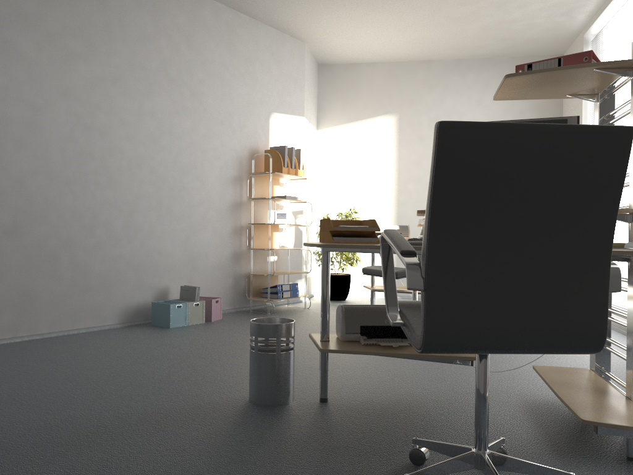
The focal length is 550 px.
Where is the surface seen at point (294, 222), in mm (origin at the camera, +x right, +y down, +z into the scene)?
(-249, -172, 6220)

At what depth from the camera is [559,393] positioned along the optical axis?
224 centimetres

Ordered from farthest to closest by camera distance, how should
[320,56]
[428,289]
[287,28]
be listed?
[320,56] > [287,28] > [428,289]

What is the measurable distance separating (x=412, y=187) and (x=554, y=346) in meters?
5.57

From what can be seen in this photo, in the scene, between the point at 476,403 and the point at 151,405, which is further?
the point at 151,405

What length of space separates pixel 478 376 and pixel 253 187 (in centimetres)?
411

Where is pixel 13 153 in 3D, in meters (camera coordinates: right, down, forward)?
(-2.09, -0.58, 3.79)

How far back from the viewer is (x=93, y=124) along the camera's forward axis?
426 cm

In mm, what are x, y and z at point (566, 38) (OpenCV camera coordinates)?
(2765, -2198, 6062)

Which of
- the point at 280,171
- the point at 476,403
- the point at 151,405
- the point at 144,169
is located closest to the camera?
the point at 476,403

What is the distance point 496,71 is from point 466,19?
134cm

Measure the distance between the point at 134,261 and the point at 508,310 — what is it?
3.73 meters

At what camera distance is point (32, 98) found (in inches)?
153

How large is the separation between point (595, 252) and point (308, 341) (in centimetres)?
275

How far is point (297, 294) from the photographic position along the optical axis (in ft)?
18.5

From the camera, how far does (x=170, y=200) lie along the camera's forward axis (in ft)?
15.9

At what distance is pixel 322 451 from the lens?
1.95 meters

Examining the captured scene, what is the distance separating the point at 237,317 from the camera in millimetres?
5066

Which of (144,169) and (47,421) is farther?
(144,169)

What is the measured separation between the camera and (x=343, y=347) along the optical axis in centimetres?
237

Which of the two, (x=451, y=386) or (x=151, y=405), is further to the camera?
(x=451, y=386)

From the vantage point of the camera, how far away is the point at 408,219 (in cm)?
691

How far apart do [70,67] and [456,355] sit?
3.51 metres
